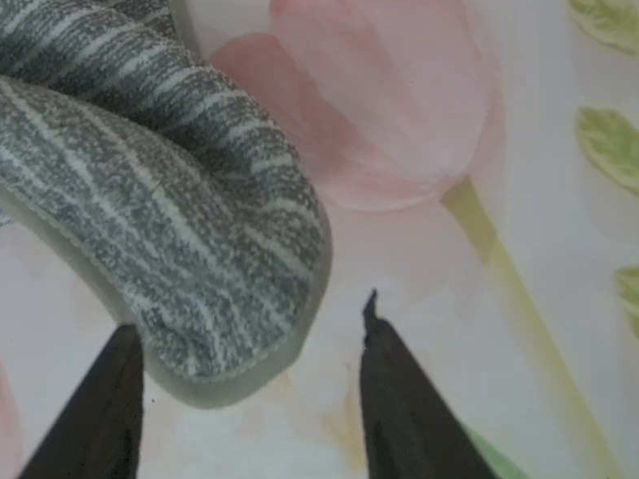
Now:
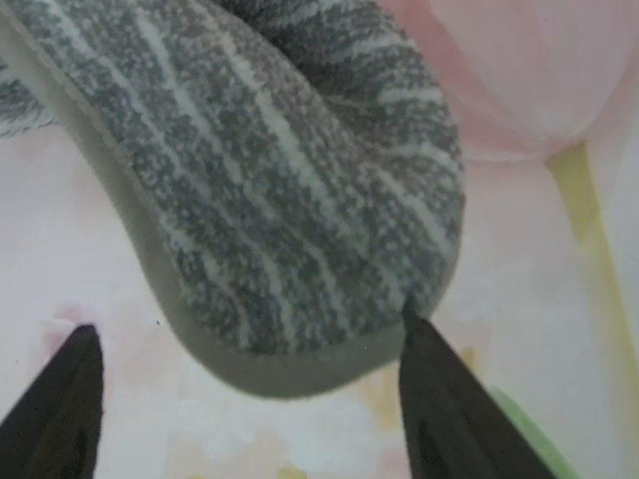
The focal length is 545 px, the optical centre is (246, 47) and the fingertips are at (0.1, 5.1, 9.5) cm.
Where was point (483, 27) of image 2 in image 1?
[363, 99]
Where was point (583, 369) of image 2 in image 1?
[520, 383]
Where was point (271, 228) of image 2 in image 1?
[192, 282]
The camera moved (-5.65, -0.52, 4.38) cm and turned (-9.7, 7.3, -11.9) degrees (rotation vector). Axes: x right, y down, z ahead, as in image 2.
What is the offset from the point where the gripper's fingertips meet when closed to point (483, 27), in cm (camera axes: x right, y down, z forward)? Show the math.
In image 1: (363, 99)
Lens distortion: small
Corrected for the turn = (363, 99) rotated by (9.7, -7.3, 11.9) degrees = (288, 22)
Parallax in x = 288 - 483 = -195 px
Pixels from centre = 288 - 246 = 42 px
Depth = (focal length * move right - pixels from centre * move ahead) / parallax = (545 * (-5.65) - 42 * 4.38) / (-195) = (-3079.25 - 183.96) / (-195) = -3263.21 / (-195) = 16.7 cm
Right of the camera = (x - centre x) * depth / focal length = (483 - 246) * 16.7 / 545 = 7.3 cm
Down from the camera = (y - centre y) * depth / focal length = (27 - 47) * 16.7 / 545 = -0.6 cm
Offset = (right, down, depth) - fingertips = (7.3, -0.6, 16.7) - (0.1, 5.1, 9.5) = (7.2, -5.7, 7.2) cm
Between the fingers? no
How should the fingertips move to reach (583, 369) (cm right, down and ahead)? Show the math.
In image 1: (520, 383)
Lens distortion: small
Corrected for the turn = (520, 383) rotated by (9.7, -7.3, 11.9) degrees = (364, 291)
Parallax in x = 364 - 583 = -219 px
Pixels from centre = 364 - 246 = 118 px
Depth = (focal length * move right - pixels from centre * move ahead) / parallax = (545 * (-5.65) - 118 * 4.38) / (-219) = (-3079.25 - 516.84) / (-219) = -3596.09 / (-219) = 16.4 cm
Right of the camera: about 10.2 cm
Down from the camera: about 9.1 cm
Offset = (right, down, depth) - fingertips = (10.2, 9.1, 16.4) - (0.1, 5.1, 9.5) = (10.1, 4.0, 6.9) cm
Between the fingers? no
